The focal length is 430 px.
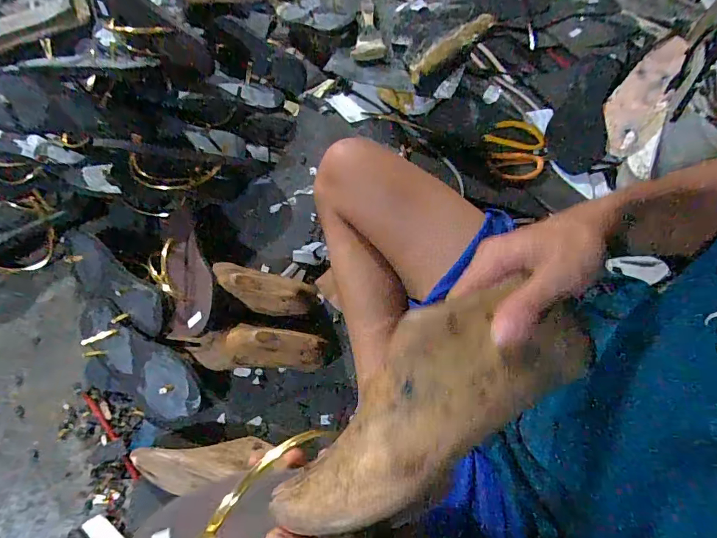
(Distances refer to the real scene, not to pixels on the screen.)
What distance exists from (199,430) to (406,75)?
2.035 feet

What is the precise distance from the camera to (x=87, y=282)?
2.125 feet

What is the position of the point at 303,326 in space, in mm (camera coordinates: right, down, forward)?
(-80, 83, 622)

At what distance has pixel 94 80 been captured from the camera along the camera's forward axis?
640 mm

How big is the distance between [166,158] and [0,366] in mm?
398

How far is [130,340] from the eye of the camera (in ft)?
1.993

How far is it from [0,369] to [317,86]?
0.690 m

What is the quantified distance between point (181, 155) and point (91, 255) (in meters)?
0.206

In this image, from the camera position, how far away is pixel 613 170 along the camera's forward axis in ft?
2.340

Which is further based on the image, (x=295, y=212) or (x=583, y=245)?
(x=295, y=212)

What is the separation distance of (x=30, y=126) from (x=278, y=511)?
0.660 m

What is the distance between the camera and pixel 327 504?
0.264 meters

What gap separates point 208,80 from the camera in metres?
0.728

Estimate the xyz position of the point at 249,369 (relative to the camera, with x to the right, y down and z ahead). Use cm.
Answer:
(-15.8, 14.4, 61.6)

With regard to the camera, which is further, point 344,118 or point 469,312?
point 344,118

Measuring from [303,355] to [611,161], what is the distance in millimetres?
597

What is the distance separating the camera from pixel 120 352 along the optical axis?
61.0cm

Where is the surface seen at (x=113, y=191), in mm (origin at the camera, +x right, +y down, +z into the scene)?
(-369, -117, 644)

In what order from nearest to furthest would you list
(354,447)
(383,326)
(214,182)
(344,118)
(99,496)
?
(354,447) → (383,326) → (99,496) → (214,182) → (344,118)

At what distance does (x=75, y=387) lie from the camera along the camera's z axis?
2.065 ft

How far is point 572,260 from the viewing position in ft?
0.940

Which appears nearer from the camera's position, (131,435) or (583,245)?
(583,245)

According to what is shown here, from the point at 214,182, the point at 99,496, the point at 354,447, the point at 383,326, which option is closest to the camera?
the point at 354,447
